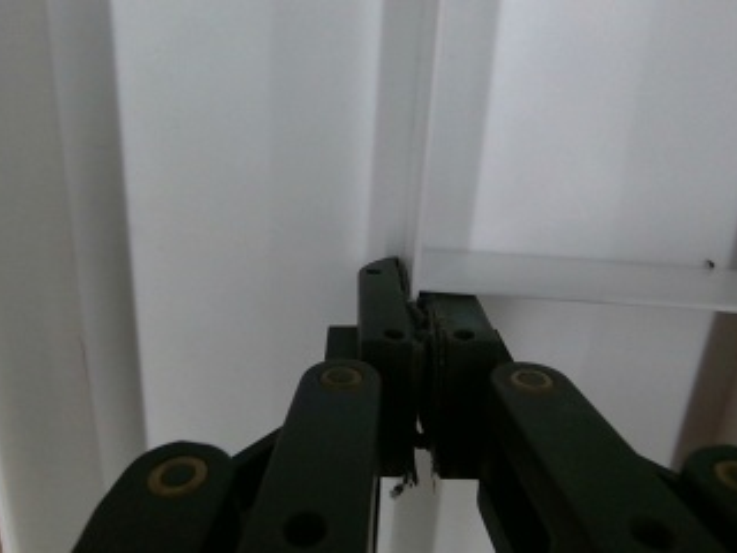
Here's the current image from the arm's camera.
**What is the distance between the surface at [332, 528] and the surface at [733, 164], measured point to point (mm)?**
Best guess: 167 mm.

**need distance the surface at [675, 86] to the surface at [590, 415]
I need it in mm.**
Just about 127 mm.

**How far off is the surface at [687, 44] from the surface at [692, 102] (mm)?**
~16 mm

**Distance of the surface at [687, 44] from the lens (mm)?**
About 144 mm.

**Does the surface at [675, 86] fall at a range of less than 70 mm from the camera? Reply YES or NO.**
NO

